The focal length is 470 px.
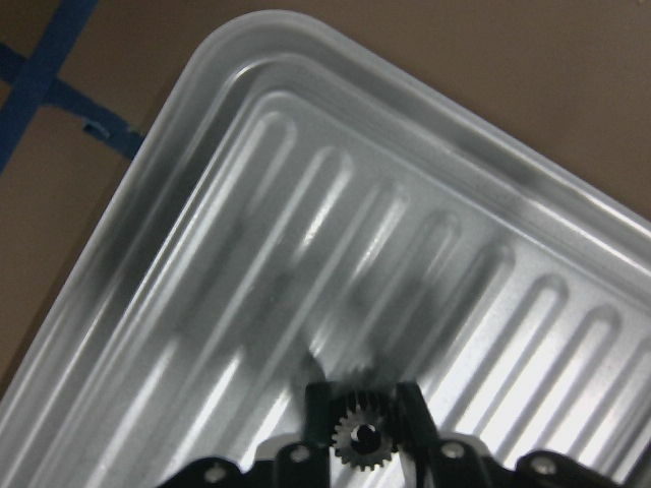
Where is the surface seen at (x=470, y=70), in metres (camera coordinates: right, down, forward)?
(0.043, -0.053, 0.146)

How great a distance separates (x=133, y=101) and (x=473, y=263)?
0.12 metres

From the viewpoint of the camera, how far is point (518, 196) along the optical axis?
14.7cm

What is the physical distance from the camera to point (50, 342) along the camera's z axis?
0.15m

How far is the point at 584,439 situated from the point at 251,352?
0.11 m

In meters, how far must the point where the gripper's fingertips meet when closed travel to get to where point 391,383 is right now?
0.02

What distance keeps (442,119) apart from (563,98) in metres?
0.04

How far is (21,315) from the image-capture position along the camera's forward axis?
0.494ft

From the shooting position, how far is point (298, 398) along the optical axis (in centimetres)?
15.2

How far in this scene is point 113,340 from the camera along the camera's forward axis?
0.15m

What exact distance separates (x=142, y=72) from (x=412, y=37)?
0.08 metres

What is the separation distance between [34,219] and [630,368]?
19.9cm

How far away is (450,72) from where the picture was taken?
0.480 feet

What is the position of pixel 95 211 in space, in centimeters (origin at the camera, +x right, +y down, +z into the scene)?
(-7.5, -0.9, 14.8)

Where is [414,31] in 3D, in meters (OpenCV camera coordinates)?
(0.026, -0.065, 0.145)

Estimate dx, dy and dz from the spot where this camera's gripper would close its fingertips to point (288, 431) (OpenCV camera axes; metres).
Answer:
(-0.025, 0.002, -0.007)

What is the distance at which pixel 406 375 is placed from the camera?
15.2 centimetres

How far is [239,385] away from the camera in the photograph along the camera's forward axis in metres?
0.15

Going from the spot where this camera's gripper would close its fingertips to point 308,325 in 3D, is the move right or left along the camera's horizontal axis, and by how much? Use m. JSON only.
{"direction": "left", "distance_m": 0.018}

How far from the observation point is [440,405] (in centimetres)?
15.3
